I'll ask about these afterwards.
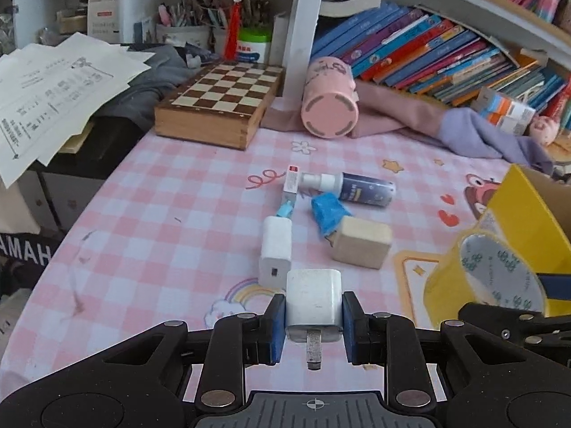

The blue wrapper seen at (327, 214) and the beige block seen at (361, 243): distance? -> 6.5cm
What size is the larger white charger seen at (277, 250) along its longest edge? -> 6.8cm
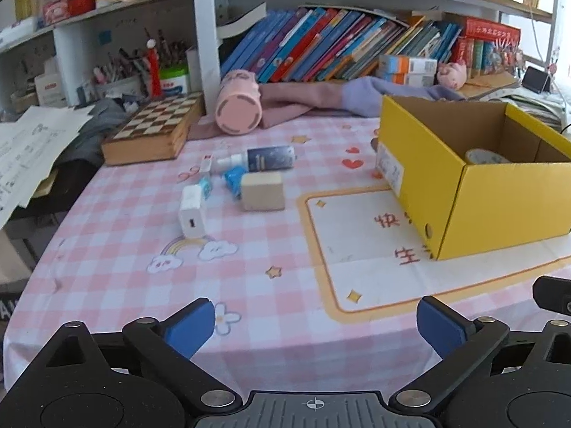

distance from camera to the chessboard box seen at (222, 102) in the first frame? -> 46.2cm
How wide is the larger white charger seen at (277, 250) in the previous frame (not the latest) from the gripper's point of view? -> 2.6cm
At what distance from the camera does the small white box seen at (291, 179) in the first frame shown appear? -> 38.5cm
